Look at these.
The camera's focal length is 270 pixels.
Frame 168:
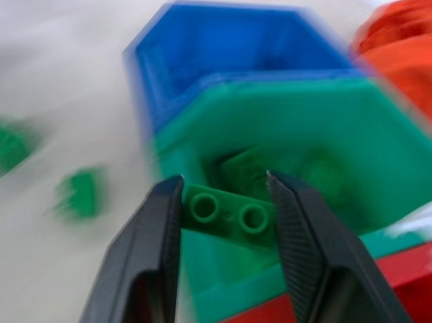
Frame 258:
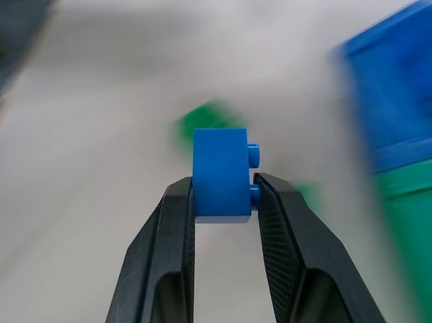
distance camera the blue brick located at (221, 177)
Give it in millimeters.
93 mm
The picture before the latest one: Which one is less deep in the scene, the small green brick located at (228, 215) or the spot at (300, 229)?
the spot at (300, 229)
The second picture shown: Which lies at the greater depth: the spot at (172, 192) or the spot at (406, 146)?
the spot at (406, 146)
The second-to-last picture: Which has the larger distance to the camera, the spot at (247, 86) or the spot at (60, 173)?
the spot at (60, 173)
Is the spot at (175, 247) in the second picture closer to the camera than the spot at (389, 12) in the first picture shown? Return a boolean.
true
